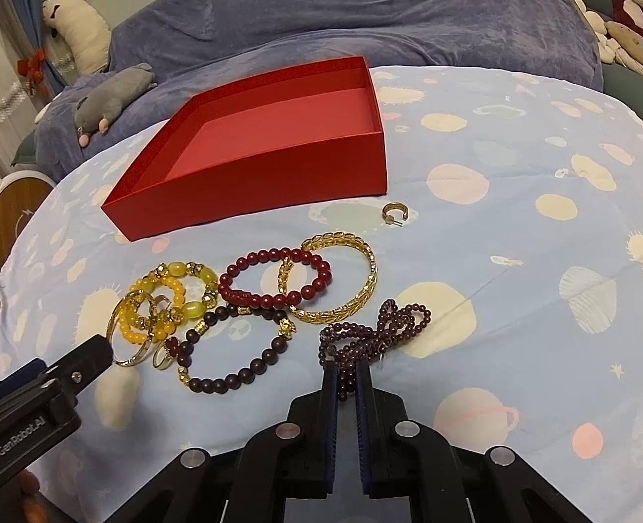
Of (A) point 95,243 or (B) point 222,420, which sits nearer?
(B) point 222,420

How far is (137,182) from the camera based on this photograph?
0.270 meters

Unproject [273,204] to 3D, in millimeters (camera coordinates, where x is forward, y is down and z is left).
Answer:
(223, -42, 36)

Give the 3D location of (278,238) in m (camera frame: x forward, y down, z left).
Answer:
(0.208, -0.016, 0.030)

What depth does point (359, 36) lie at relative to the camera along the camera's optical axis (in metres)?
0.781

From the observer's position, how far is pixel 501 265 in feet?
0.511

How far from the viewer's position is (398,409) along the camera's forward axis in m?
0.086

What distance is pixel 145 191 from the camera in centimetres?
20.9

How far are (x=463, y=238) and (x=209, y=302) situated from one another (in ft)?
0.532

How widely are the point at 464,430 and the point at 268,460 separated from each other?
0.297 feet

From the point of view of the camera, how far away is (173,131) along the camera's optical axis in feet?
1.081

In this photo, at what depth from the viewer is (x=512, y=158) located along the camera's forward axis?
8.61 inches

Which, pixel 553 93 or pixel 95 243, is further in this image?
pixel 553 93

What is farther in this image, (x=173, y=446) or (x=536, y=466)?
(x=173, y=446)

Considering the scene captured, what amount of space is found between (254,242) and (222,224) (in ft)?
0.135

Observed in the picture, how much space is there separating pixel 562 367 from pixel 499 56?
0.979m

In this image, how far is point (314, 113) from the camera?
1.083ft

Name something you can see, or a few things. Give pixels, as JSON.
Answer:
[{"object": "dark brown bead bracelet", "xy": [231, 358]}, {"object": "dark red bead bracelet", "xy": [271, 279]}, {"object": "purple bead string", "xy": [374, 334]}, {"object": "small ring", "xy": [393, 212]}, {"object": "open red box", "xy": [266, 145]}, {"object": "gold chain bangle", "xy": [345, 279]}]
